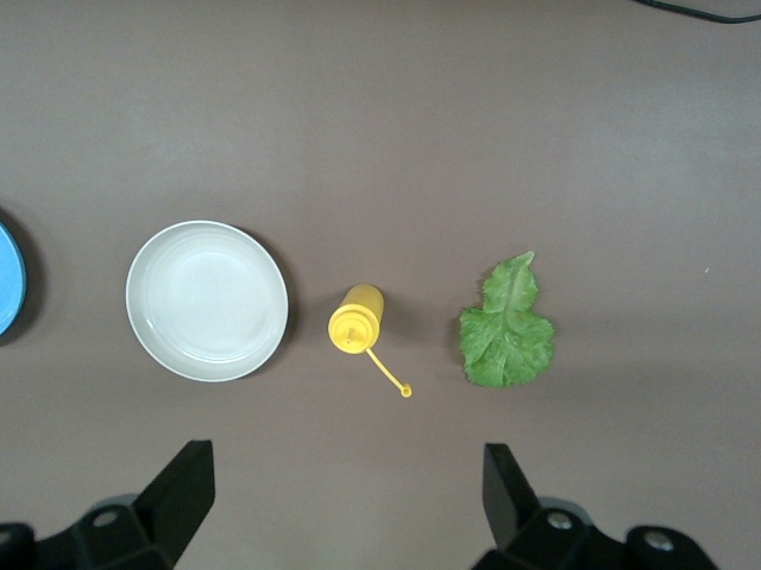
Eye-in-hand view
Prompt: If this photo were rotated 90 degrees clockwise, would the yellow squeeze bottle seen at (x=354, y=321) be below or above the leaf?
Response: above

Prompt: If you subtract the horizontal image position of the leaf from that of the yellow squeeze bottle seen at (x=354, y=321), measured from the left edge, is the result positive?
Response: no

